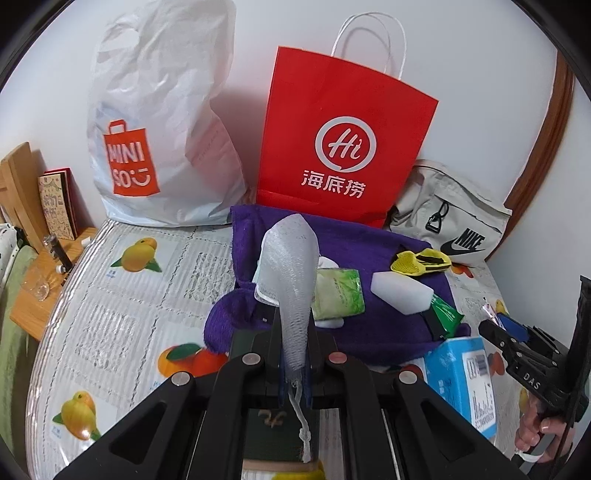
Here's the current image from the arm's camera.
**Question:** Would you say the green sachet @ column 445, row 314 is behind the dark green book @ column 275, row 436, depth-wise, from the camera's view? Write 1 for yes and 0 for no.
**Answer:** 1

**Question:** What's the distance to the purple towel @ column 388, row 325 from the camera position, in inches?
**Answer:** 11.1 in

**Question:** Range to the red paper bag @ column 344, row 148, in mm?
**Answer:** 280 mm

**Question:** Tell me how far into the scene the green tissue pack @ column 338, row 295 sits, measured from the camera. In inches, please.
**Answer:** 9.7 in

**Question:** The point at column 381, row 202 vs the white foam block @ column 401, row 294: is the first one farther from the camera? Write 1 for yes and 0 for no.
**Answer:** 1

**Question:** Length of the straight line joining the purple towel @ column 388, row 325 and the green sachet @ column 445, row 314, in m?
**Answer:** 0.103 m

